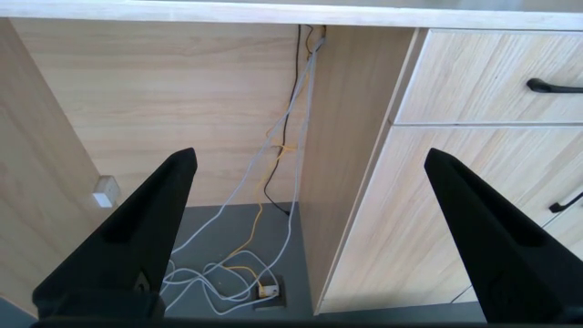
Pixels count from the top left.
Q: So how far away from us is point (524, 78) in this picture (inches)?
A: That's 14.4 in.
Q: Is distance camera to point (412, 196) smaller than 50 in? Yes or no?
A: Yes.
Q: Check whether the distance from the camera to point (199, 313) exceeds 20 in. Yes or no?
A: Yes.
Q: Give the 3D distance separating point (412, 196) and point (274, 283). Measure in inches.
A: I'd say 26.8 in.
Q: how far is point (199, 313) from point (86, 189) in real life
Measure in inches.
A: Looks like 21.2 in.
